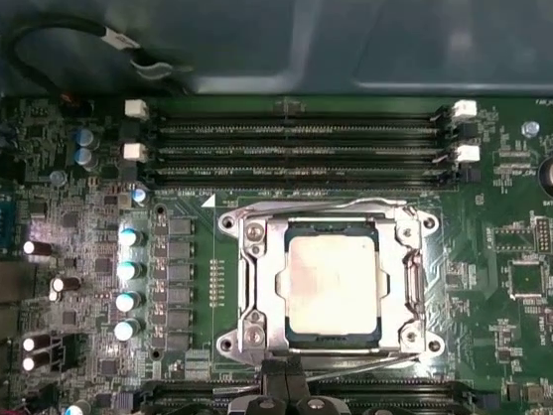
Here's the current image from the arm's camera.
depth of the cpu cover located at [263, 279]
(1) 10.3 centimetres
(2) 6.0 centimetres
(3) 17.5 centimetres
3

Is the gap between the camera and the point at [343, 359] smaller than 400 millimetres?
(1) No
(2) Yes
2

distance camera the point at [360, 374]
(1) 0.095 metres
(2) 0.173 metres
2

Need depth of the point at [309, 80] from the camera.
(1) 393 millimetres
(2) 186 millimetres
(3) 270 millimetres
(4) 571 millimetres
2

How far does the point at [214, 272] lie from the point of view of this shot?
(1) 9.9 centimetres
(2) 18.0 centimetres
2

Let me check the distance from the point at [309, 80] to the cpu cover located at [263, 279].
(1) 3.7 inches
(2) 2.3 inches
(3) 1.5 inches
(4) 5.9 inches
1

